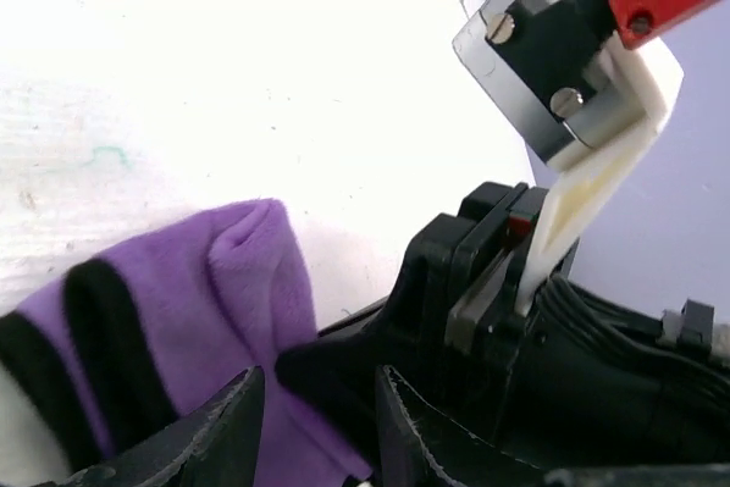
[request] Quick check: fingertips to the purple cloth at (219,281), along the approach axis, how far?
[reply] roughly 0.045 m
[request] How far ahead of the fingertips is the purple towel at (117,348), measured along the gripper's pointing direction?
[reply] roughly 0.008 m
[request] How far should you strafe to line up with the purple cloth at (219,281)?
[reply] left by 0.040 m
